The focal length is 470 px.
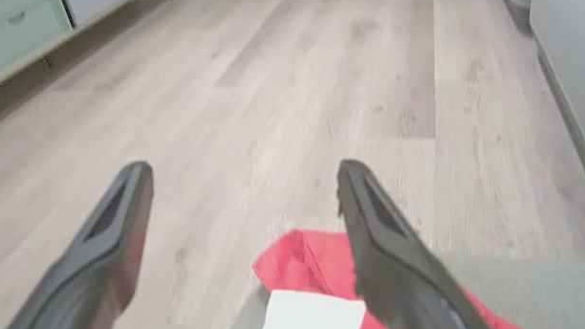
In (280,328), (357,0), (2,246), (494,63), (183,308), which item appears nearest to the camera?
(280,328)

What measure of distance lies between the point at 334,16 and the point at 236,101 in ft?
2.558

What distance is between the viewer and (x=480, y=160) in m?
1.100

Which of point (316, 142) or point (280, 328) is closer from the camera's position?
point (280, 328)

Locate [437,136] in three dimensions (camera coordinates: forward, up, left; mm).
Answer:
(1197, 72, -355)

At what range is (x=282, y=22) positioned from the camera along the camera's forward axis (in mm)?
2071

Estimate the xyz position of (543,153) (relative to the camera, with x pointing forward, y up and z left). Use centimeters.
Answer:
(108.9, 2.6, -55.3)

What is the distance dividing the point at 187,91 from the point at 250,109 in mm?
309

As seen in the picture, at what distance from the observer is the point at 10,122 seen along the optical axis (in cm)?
161.6

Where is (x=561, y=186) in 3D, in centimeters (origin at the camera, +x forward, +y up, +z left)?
(100.3, -4.2, -54.4)

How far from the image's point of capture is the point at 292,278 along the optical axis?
0.412 m

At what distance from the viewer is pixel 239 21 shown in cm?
216.5

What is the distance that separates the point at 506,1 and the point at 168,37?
1.434 meters

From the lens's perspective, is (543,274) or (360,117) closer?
(543,274)

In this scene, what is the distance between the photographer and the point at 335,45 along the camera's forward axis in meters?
1.758

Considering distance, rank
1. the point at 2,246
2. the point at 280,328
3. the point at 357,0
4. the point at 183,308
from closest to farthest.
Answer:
the point at 280,328, the point at 183,308, the point at 2,246, the point at 357,0

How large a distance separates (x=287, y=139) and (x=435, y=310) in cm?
121.2

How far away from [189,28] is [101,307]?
229.1 cm

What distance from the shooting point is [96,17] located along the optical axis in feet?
6.777

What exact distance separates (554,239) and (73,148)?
1273 mm

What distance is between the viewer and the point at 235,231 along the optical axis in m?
1.008

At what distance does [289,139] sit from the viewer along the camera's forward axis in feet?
4.195

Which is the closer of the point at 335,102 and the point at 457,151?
the point at 457,151
